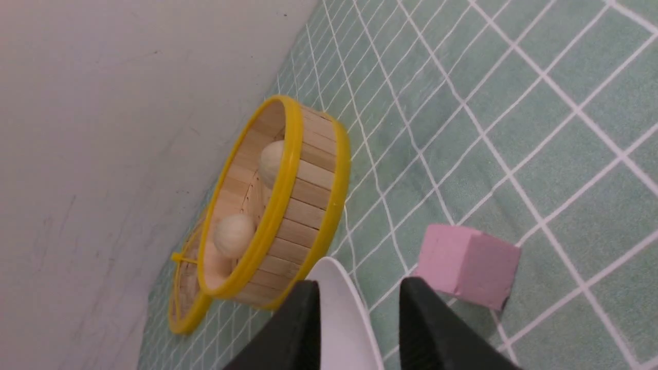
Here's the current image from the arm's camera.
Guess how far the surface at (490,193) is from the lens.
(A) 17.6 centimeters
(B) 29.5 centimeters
B
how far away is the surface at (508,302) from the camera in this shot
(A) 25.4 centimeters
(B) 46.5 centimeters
A
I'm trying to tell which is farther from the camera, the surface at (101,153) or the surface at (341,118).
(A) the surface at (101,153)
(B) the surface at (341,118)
A
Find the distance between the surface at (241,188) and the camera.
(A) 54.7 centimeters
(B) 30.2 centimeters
A
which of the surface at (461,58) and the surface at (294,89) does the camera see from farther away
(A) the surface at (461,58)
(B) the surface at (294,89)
B
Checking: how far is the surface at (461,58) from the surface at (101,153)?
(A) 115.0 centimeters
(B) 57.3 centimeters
B
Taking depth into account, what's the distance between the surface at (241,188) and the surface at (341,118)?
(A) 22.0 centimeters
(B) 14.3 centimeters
B
